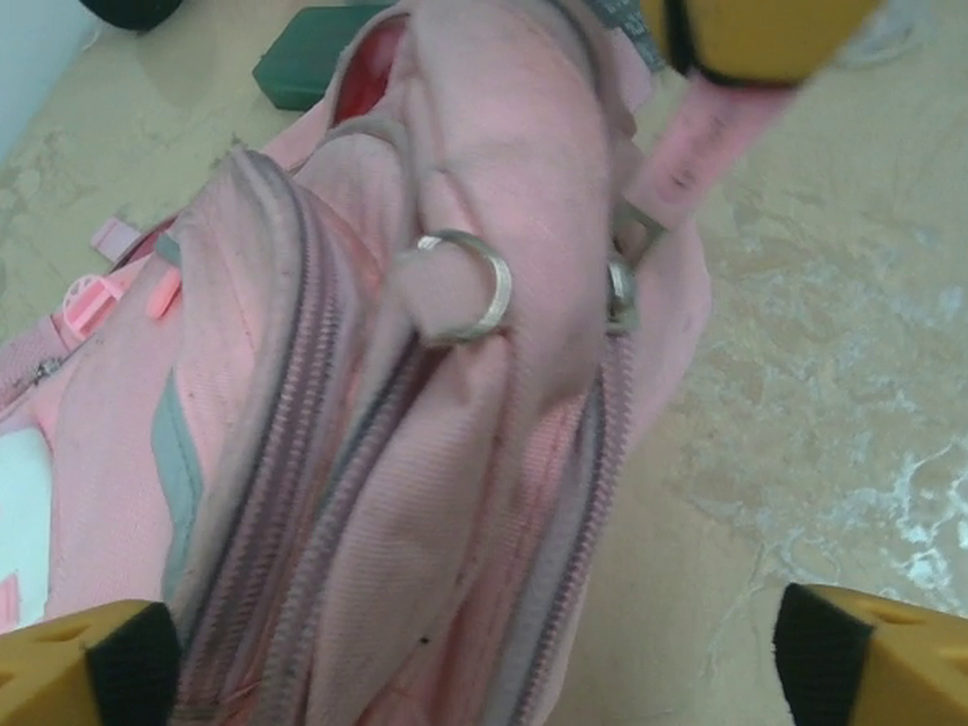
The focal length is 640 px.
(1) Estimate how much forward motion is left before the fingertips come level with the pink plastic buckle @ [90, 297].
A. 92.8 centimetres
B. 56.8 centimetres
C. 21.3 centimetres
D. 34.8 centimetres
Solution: C. 21.3 centimetres
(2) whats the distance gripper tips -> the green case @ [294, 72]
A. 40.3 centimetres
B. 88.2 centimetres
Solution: A. 40.3 centimetres
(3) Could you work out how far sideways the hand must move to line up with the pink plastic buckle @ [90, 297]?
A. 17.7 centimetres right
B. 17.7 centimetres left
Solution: B. 17.7 centimetres left
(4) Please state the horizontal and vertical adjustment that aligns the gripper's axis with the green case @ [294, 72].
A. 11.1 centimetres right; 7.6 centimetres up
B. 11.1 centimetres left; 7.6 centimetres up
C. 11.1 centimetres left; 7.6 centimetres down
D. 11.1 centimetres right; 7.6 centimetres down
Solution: B. 11.1 centimetres left; 7.6 centimetres up
